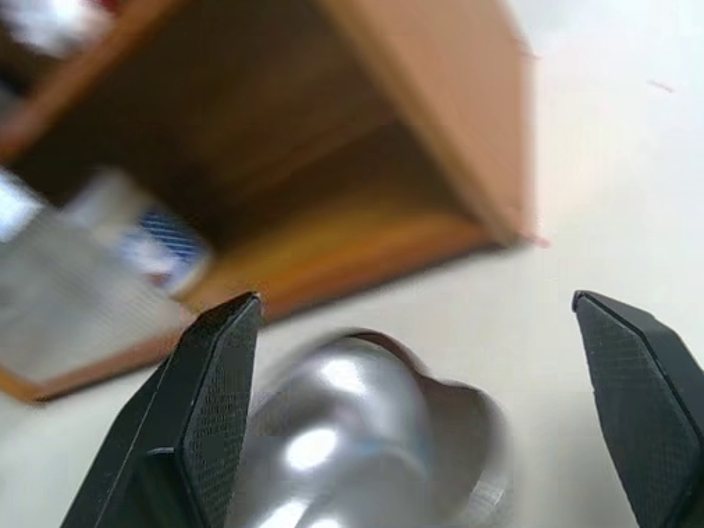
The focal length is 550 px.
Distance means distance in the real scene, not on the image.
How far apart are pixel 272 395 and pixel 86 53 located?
155 millimetres

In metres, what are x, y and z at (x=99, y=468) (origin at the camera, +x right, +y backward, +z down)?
(-0.031, -0.068, 0.025)

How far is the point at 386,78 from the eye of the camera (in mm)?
184

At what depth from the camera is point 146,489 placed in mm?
69

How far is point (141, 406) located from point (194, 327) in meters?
0.019

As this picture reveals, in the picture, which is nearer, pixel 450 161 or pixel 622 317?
pixel 622 317

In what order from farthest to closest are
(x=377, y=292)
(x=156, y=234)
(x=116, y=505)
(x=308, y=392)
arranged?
(x=156, y=234) → (x=377, y=292) → (x=308, y=392) → (x=116, y=505)

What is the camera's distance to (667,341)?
8.2 centimetres

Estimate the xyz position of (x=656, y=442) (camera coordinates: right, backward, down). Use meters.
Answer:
(0.044, -0.076, 0.026)

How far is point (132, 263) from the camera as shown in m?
0.383

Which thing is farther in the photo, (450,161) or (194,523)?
(450,161)

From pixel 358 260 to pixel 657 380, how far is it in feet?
0.648

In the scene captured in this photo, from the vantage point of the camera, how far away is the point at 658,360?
7.8 cm

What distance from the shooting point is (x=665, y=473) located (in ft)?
0.240

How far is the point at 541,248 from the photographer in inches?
8.31

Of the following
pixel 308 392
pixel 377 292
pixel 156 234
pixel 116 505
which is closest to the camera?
pixel 116 505

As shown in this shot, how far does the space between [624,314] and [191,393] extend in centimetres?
7.1

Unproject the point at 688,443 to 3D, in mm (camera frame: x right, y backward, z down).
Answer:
(43, -68, 23)

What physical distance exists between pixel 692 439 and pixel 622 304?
0.033 metres

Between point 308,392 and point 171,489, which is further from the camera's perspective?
point 308,392

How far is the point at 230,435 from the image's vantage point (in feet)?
0.281

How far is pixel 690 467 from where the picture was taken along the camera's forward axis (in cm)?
6.7

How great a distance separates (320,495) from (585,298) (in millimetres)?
110
